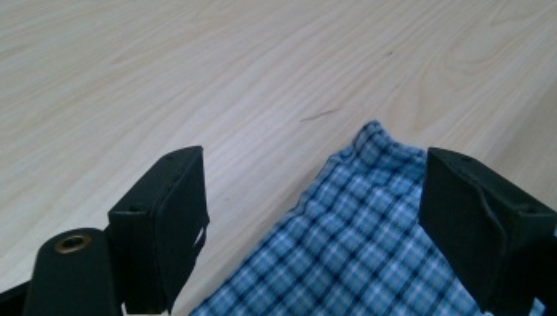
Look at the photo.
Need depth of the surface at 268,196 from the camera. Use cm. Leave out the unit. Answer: 20.6
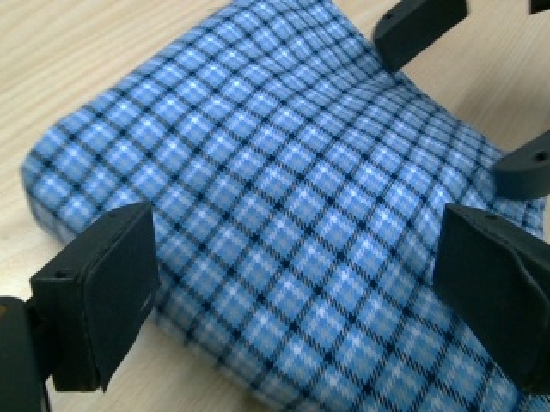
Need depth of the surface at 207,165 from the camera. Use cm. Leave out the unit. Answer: 11.3
